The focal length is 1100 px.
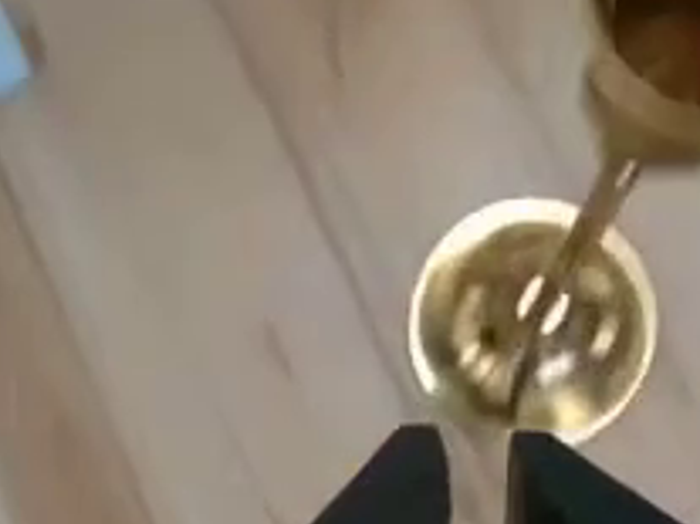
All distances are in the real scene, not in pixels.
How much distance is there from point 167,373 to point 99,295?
0.099ft

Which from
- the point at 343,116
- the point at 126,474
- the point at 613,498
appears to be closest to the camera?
the point at 613,498

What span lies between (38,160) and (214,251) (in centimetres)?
5.9

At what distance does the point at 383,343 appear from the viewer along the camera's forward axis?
311 mm

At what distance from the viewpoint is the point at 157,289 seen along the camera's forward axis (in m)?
0.317

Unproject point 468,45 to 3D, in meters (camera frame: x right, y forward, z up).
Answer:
(0.036, 0.332, 0.065)

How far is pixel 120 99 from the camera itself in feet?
1.085

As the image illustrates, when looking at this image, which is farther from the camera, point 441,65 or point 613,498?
point 441,65

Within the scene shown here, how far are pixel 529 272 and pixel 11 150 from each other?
0.509 feet

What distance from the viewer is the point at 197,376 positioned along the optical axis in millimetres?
310

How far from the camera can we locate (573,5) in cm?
33.4

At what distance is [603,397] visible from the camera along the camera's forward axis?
304mm

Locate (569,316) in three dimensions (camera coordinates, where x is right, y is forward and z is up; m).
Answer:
(0.062, 0.309, -0.015)

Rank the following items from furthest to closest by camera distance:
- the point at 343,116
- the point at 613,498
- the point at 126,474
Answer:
1. the point at 343,116
2. the point at 126,474
3. the point at 613,498

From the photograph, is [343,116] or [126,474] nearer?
[126,474]

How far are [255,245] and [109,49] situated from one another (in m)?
0.076

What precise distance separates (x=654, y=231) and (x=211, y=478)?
14.3 cm

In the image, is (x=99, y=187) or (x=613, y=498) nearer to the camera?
(x=613, y=498)

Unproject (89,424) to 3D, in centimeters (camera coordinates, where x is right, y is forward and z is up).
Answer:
(-7.2, 30.7, -4.5)

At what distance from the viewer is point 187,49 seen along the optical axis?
0.334 meters

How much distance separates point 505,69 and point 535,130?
0.069 ft

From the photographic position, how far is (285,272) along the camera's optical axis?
31.7 cm

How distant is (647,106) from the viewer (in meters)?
0.123
